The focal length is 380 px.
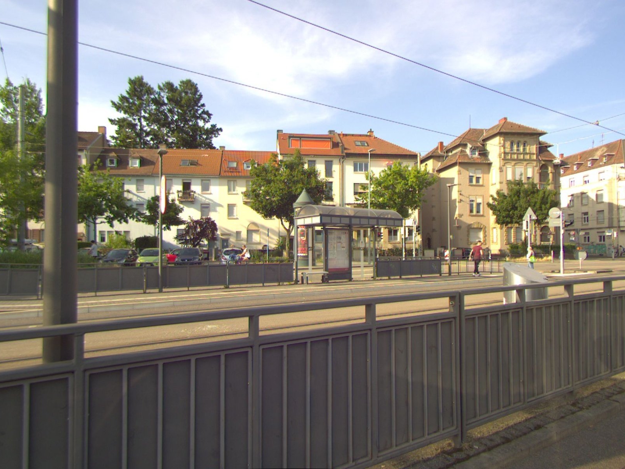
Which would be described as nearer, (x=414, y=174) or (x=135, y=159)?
(x=414, y=174)

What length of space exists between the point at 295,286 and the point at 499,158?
155ft

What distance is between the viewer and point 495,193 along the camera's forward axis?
4504cm

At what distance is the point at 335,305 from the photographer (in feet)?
32.3

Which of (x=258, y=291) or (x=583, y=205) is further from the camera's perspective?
(x=583, y=205)

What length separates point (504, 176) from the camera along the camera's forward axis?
169 feet

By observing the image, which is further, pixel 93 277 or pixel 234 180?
pixel 234 180

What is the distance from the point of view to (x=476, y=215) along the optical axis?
5287 centimetres

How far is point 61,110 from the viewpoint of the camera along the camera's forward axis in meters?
1.33

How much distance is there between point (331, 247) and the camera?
54.1 ft

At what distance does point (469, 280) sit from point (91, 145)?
155 ft

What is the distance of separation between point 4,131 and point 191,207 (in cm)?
1962

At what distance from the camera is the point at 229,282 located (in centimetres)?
1419

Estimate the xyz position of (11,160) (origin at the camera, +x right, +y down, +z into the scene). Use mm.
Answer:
(-16124, -3822, 19916)

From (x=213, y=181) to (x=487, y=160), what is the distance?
3647 centimetres

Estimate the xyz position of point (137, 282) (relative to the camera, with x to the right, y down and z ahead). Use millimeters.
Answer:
(-5692, 1494, 12223)

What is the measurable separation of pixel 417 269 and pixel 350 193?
31.5 meters

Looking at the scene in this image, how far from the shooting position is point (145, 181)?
46.2 metres

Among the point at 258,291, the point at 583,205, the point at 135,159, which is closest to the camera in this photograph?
the point at 258,291

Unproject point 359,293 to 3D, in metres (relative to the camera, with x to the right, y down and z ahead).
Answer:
(1.51, 1.85, 12.62)

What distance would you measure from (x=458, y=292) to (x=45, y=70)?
12759 millimetres

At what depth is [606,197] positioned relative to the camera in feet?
213

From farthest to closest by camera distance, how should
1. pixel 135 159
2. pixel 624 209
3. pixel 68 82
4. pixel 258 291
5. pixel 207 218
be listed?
pixel 624 209, pixel 135 159, pixel 207 218, pixel 258 291, pixel 68 82
